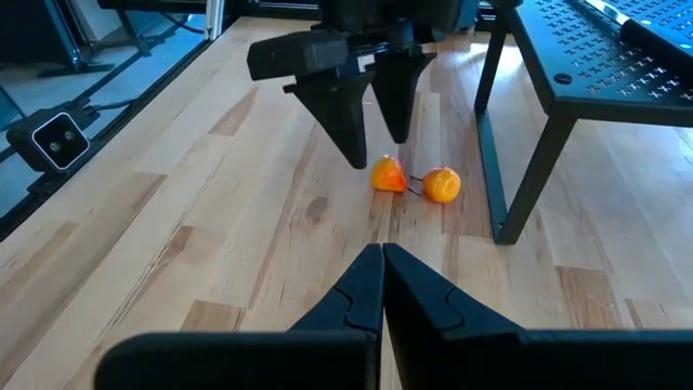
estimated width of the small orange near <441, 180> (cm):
3.1
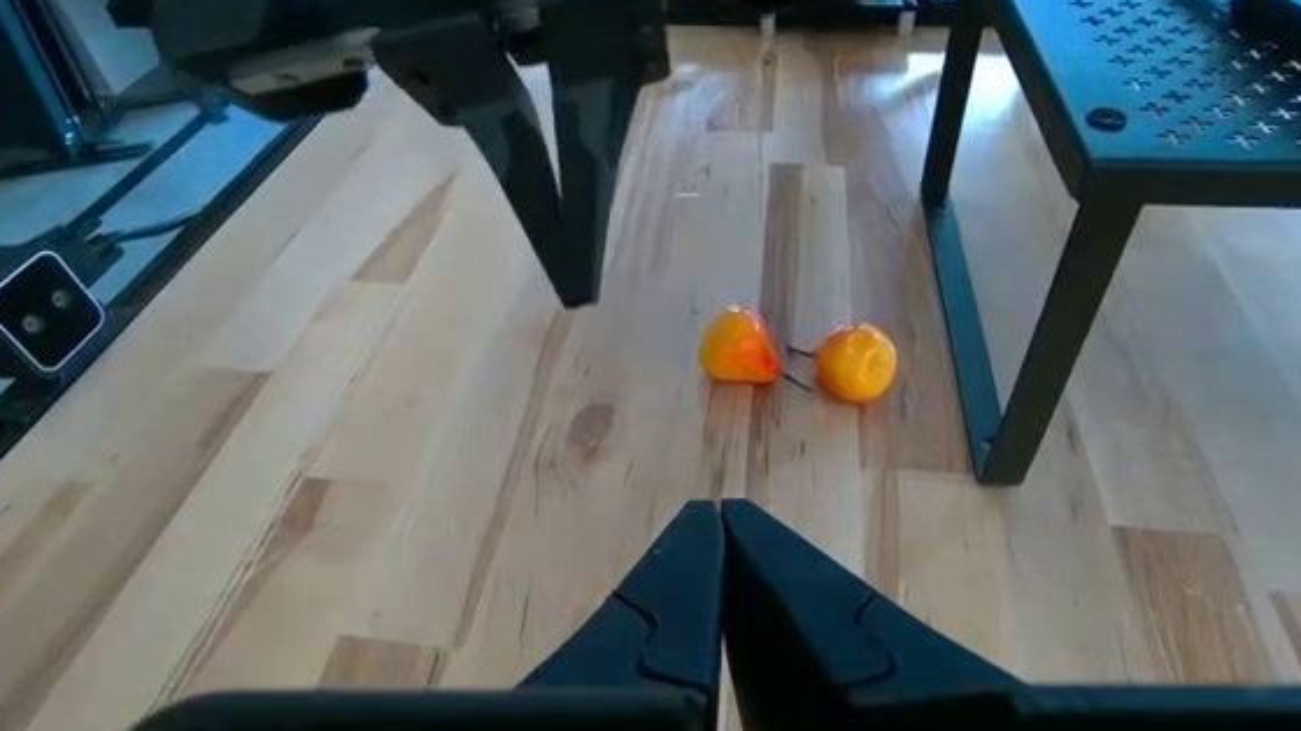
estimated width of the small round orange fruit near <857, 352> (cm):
3.2
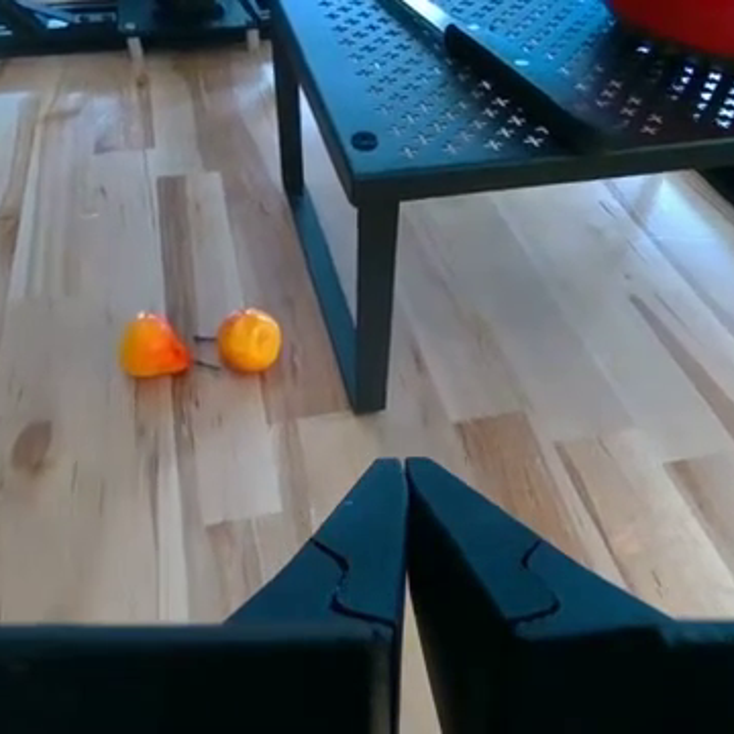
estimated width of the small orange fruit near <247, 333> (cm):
3.2
